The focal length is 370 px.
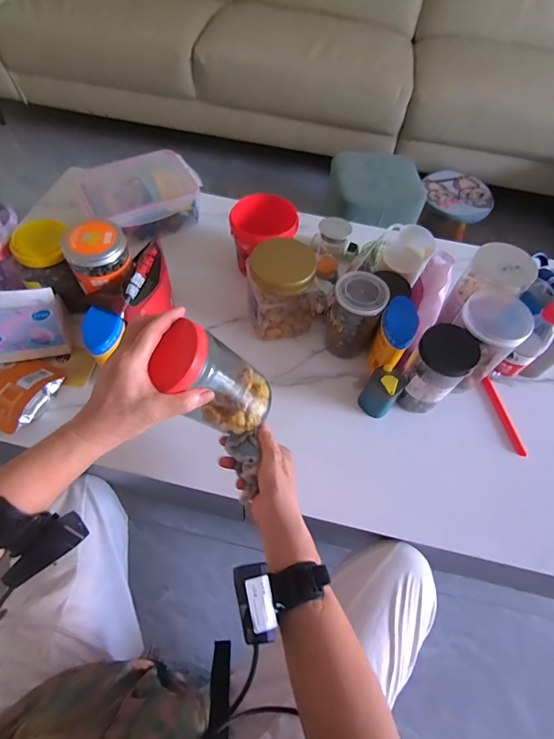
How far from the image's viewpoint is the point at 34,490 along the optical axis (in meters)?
0.331

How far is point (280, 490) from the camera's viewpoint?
0.439m

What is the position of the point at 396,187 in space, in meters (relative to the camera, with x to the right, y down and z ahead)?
(0.398, -0.608, 1.249)

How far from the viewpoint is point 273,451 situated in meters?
0.466

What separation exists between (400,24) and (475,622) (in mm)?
2198

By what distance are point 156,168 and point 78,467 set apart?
2.371ft

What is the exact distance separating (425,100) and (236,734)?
173.1 cm

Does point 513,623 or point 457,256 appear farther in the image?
point 513,623

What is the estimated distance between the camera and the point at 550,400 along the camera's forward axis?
0.701 metres

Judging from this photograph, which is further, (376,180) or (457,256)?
(376,180)

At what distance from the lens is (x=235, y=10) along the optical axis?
55.68 inches

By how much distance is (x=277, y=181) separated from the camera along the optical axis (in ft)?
5.664

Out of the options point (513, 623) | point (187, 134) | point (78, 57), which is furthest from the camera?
point (187, 134)

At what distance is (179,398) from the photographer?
0.365 metres

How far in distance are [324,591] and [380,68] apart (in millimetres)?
1559

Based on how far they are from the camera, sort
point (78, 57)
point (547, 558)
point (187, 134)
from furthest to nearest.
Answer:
point (187, 134) > point (78, 57) > point (547, 558)

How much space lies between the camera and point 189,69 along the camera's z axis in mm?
1388

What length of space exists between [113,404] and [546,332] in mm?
656

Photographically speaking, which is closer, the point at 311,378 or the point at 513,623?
the point at 311,378

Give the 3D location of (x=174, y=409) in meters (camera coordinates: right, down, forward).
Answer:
(-0.100, 0.039, 0.363)

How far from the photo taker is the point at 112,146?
175.9 cm

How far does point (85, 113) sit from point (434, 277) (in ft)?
6.235

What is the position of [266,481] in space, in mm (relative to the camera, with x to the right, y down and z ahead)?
(-13, 135, 448)
